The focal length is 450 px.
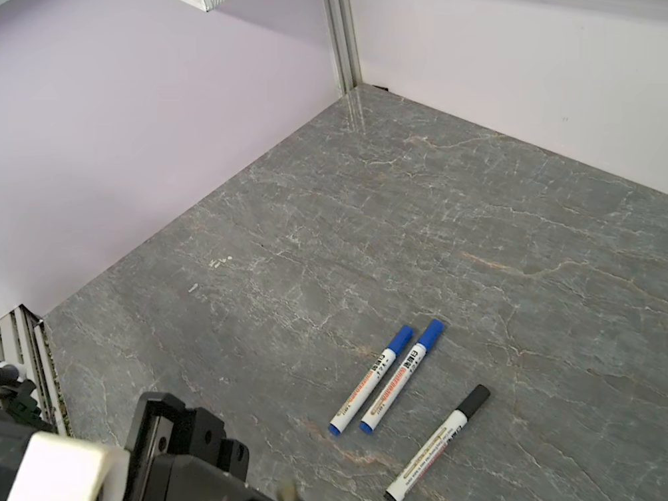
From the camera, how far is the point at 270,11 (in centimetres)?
74.7

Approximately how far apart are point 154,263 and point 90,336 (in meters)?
0.145

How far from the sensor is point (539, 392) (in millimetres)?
456

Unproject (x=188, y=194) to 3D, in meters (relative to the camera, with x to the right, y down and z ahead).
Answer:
(-0.264, -0.094, 0.776)

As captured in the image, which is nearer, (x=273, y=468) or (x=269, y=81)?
(x=273, y=468)

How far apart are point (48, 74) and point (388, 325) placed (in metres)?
0.551

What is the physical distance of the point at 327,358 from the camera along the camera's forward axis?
51.8 centimetres

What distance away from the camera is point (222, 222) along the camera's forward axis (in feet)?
2.342

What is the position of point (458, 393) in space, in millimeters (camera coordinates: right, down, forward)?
(118, 133, 468)

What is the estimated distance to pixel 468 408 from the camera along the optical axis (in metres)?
0.447

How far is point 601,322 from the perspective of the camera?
492mm

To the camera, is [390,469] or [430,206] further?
[430,206]

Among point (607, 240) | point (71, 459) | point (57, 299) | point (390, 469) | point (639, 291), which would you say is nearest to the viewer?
point (71, 459)

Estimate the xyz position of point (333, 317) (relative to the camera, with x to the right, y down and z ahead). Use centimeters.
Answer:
(-0.4, 7.7, 55.3)

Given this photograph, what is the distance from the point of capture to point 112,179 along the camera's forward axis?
67.9 cm

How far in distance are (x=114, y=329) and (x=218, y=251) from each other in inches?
7.51

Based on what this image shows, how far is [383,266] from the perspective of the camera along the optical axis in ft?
1.930

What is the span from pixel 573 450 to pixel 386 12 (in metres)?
0.632

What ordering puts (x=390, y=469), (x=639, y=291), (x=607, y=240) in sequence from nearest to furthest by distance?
(x=390, y=469)
(x=639, y=291)
(x=607, y=240)

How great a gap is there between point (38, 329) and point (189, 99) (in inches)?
16.95

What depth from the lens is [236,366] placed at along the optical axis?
20.93 inches

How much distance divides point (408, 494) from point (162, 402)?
304 mm

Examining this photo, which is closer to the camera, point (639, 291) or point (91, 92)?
point (639, 291)
